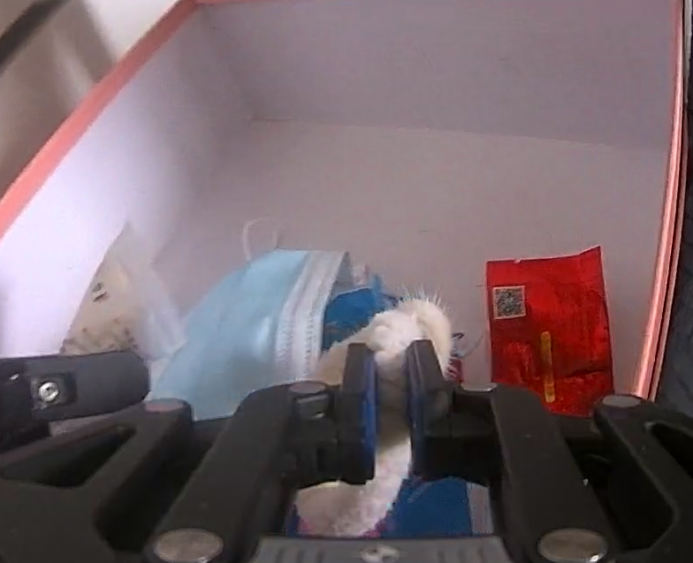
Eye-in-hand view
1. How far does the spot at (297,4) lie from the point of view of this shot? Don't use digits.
thirty-nine centimetres
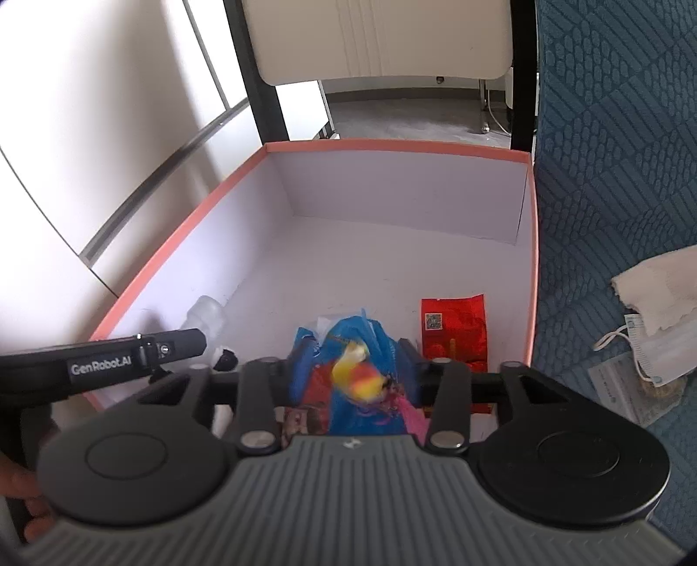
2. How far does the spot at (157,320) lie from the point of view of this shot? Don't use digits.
thirty centimetres
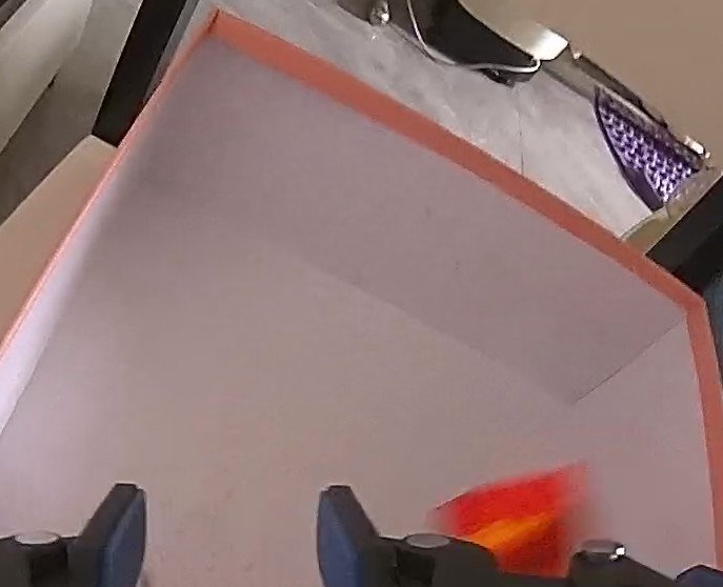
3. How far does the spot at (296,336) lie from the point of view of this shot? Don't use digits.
forty-one centimetres
